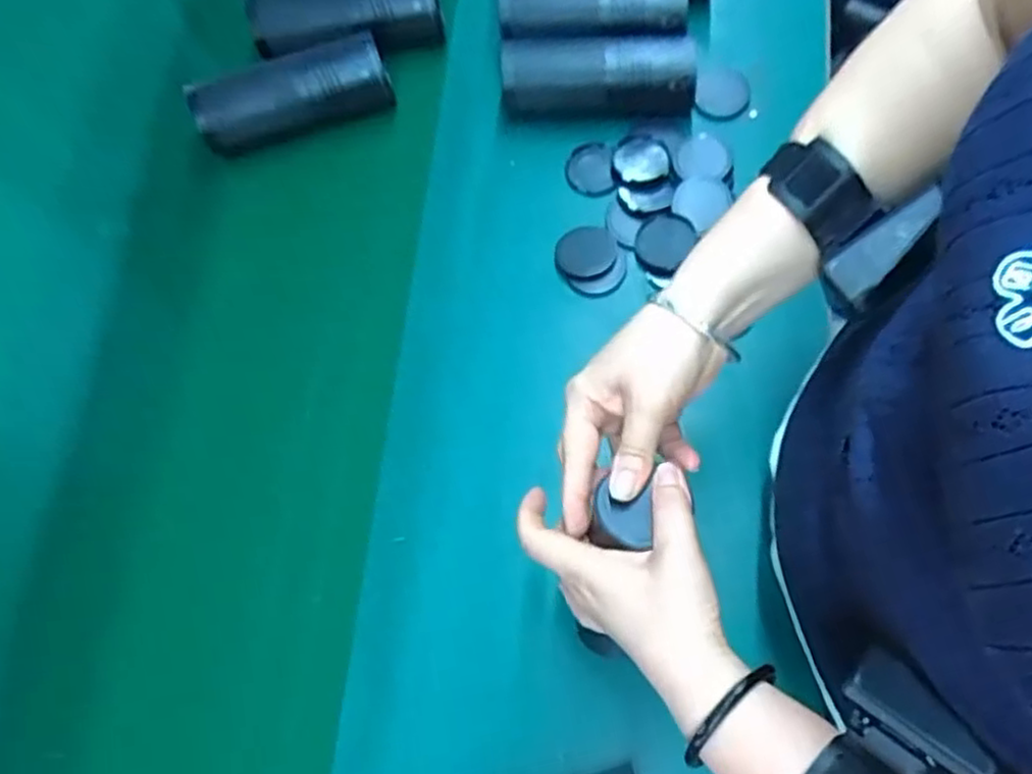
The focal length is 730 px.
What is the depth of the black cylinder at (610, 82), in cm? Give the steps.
Edge pixels: (500, 80), (697, 75)
True size ~ 16.8 cm
Size in the image = sqrt((697 - 500)**2 + (80 - 75)**2) = 197 px
Distance = focal length * true size / size in the image = 730 * 16.8 / 197 = 62.3 cm
